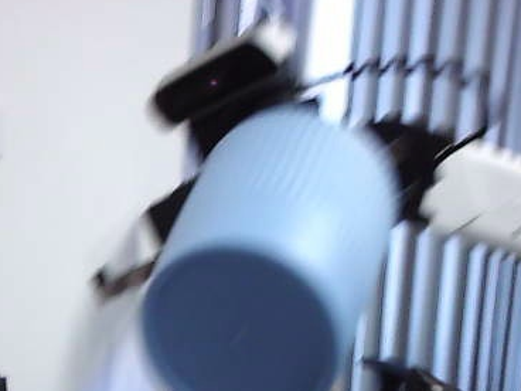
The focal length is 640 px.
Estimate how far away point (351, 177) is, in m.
0.224
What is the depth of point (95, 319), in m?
1.489
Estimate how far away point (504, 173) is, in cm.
37.2
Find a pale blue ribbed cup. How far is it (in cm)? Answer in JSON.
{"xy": [275, 248], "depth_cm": 18.1}
